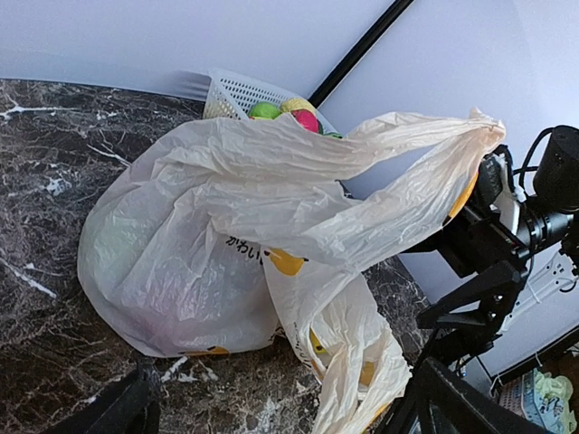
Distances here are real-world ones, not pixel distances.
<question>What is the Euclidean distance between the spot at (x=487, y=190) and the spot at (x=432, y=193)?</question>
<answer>93 millimeters</answer>
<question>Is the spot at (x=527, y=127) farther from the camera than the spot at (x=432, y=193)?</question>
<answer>yes</answer>
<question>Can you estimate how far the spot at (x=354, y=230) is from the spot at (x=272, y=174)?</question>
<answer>62 millimeters</answer>
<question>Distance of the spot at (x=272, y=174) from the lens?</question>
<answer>185 millimeters</answer>
